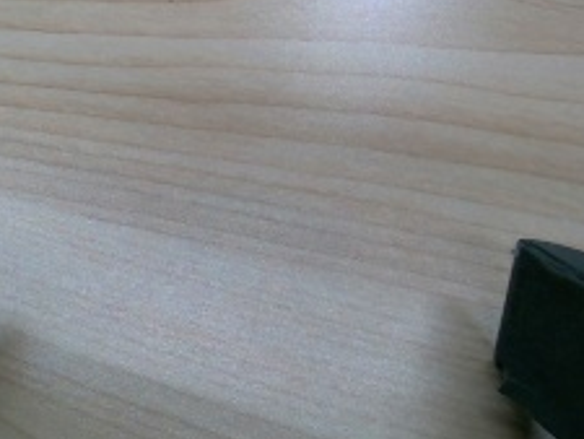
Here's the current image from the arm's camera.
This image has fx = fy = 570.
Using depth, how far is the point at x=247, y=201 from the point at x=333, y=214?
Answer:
~1.7cm
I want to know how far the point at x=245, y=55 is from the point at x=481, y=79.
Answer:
~5.5cm
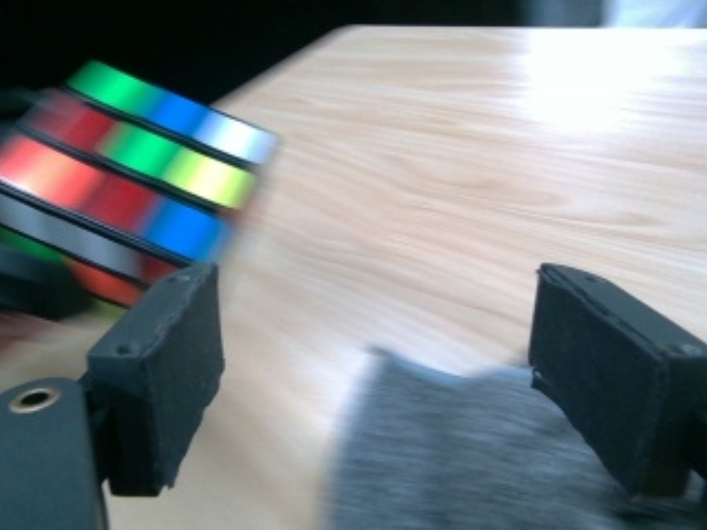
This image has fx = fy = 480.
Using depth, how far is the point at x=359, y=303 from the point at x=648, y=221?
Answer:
~16.6cm
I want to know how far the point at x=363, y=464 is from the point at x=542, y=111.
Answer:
~31.1cm
